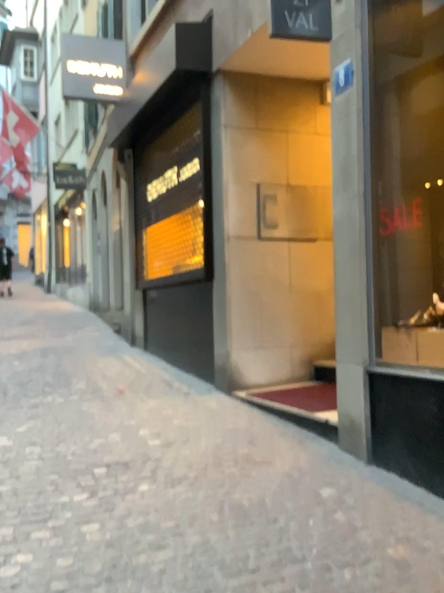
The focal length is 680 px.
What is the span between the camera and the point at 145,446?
14.1 ft

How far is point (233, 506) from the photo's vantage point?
3327mm

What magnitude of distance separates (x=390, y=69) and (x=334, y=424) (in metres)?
2.27

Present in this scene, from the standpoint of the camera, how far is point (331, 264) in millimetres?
4281

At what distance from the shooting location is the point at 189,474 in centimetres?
378

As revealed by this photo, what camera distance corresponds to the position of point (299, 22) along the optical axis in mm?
4062

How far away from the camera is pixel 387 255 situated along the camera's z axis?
4026 mm

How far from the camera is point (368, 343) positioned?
4.02 meters

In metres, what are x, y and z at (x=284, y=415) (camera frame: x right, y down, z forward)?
(0.46, 0.87, 4.96)

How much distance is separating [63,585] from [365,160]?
280cm

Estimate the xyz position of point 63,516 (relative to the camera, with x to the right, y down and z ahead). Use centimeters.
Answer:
(-76, 105, 327)

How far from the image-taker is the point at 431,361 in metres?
3.51

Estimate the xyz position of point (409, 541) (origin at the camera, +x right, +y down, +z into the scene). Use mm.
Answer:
(802, 1044, 2871)

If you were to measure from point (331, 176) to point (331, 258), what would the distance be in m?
0.51

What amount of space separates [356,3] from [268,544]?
10.1 ft

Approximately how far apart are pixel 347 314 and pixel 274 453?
958 mm

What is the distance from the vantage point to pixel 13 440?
4401 millimetres
